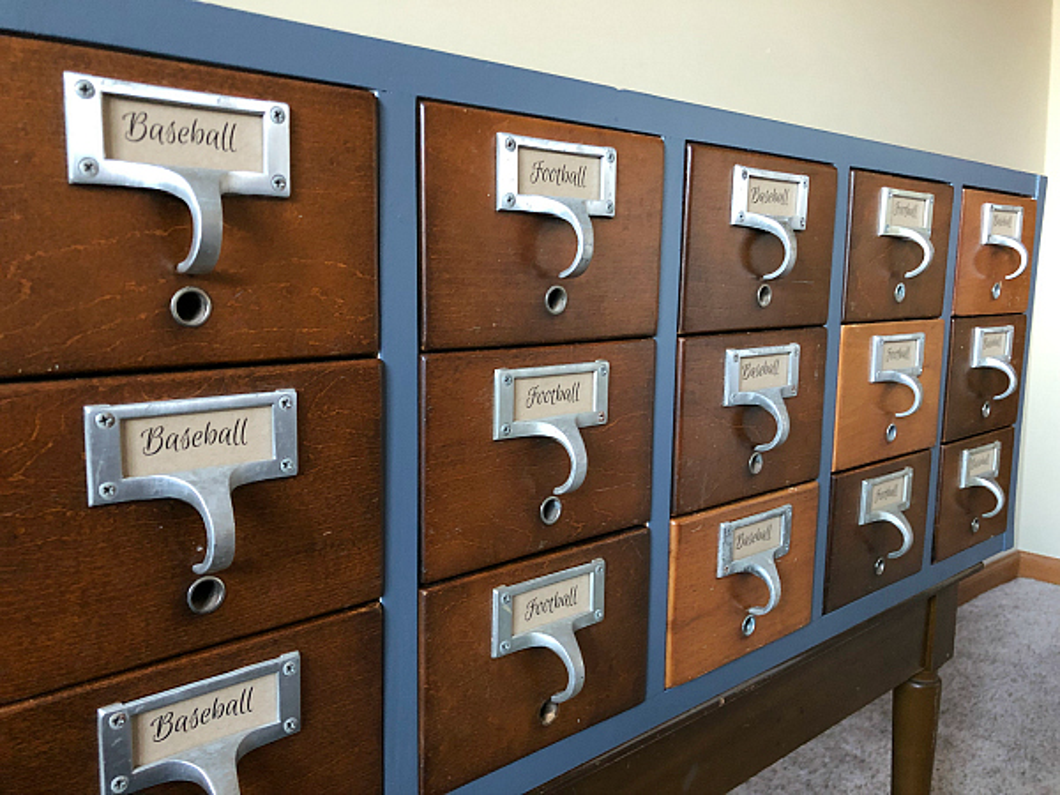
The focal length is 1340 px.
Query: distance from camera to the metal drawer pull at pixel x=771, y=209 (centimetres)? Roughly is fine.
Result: 76 centimetres or so.
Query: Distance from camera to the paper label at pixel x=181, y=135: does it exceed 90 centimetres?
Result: no
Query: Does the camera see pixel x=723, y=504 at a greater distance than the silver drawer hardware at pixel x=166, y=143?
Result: yes
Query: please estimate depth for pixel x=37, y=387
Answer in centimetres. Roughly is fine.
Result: It's roughly 49 centimetres from the lens.
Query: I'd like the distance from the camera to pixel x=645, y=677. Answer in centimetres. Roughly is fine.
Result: It's about 74 centimetres away.
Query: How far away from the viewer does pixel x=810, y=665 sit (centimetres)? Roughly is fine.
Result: 89 centimetres, roughly.
